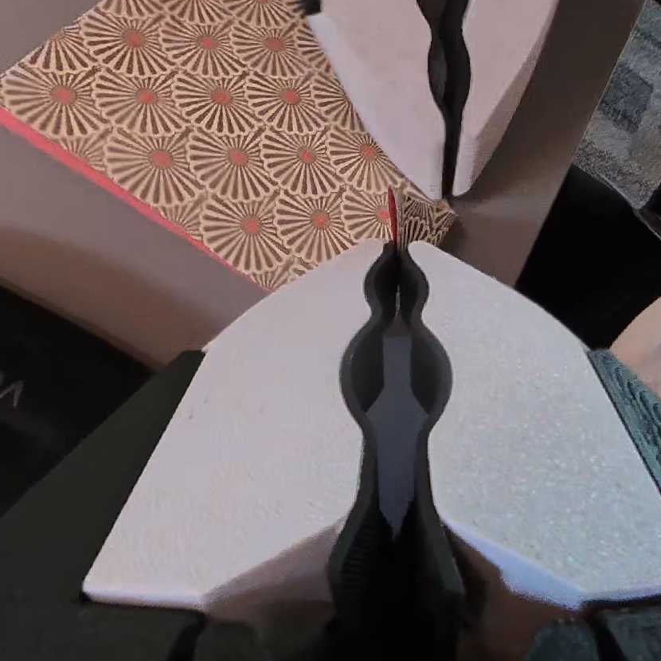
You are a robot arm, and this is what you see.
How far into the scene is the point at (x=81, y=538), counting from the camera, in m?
0.074 metres, roughly.
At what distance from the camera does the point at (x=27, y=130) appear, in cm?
That's 15.5 centimetres.
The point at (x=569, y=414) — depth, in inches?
It's about 3.2 inches away.
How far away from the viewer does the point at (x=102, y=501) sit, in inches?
Maybe 3.0 inches.
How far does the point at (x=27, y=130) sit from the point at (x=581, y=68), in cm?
The distance is about 17.2 centimetres.
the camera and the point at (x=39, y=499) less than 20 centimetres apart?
yes
